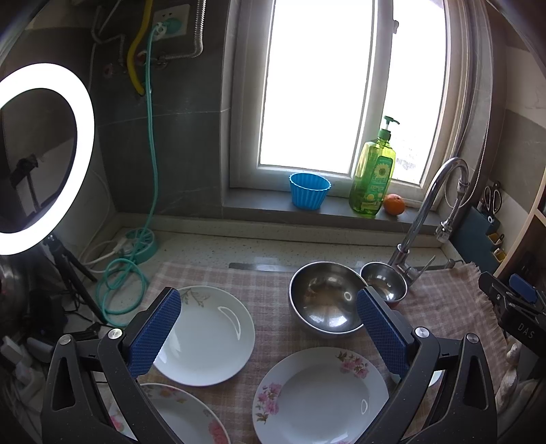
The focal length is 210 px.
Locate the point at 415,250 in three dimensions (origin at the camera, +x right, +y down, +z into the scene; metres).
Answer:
(0.494, 0.079, 0.582)

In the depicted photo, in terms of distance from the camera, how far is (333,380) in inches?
9.66

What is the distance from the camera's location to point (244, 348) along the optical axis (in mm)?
282

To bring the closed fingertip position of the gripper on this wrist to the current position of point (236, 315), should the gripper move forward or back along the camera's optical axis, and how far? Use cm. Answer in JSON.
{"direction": "forward", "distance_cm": 19.8}

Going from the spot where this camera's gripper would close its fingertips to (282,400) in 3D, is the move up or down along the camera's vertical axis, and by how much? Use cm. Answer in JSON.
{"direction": "down", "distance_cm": 20.7}

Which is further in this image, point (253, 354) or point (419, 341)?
point (253, 354)

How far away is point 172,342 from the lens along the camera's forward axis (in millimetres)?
283

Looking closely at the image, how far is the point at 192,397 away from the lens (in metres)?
0.195

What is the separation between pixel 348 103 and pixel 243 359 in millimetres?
651

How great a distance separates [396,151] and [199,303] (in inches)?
29.38

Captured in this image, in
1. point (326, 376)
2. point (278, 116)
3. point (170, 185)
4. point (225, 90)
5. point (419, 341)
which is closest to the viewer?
point (419, 341)

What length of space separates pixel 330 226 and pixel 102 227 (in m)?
0.656

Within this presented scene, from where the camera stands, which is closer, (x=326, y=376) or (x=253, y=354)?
(x=326, y=376)

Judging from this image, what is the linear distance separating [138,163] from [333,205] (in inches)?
21.78

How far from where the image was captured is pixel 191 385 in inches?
8.31

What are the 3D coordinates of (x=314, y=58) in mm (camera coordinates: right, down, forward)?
(124, -455, 423)

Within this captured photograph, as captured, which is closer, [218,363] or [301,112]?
[218,363]

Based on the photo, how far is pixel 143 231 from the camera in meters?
0.433

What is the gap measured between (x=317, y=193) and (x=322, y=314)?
29.8 cm

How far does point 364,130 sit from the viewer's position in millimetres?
520

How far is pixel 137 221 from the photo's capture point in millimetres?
540

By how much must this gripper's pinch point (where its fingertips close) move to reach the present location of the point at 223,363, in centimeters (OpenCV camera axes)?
(-7.1, 17.5, 13.7)

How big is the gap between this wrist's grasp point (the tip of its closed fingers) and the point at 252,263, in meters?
0.373

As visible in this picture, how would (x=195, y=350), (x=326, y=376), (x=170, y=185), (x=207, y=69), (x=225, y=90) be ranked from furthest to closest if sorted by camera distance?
(x=170, y=185)
(x=225, y=90)
(x=207, y=69)
(x=195, y=350)
(x=326, y=376)

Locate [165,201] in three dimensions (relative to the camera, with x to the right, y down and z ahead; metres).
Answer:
(-0.283, -0.068, 0.520)

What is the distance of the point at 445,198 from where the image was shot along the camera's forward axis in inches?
22.79

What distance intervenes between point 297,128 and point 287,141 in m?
0.049
